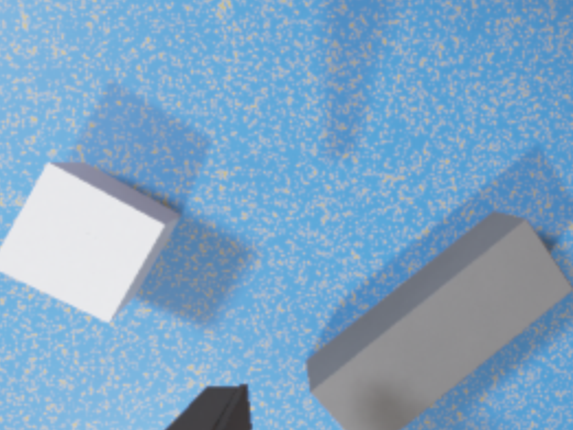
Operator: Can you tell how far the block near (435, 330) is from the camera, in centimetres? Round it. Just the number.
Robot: 19
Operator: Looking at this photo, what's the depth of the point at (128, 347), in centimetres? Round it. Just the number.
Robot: 22
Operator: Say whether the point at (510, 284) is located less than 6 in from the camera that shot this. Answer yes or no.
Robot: no
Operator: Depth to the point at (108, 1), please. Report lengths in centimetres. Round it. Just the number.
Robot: 21
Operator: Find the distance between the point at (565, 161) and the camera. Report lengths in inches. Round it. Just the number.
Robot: 9
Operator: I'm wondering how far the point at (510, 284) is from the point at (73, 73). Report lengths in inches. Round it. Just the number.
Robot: 6
